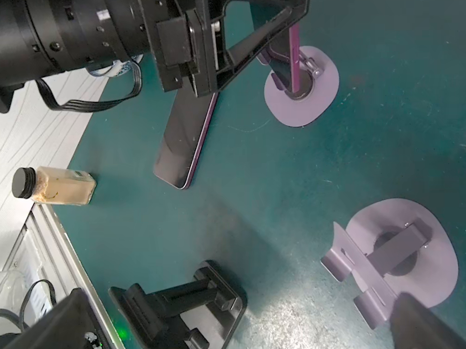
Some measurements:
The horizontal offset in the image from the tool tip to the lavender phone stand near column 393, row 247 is 12.1 cm right.
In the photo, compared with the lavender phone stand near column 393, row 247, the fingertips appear lower.
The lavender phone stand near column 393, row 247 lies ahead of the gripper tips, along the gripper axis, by 11.6 cm.
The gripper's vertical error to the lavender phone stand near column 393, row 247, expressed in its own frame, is 8.8 cm down.
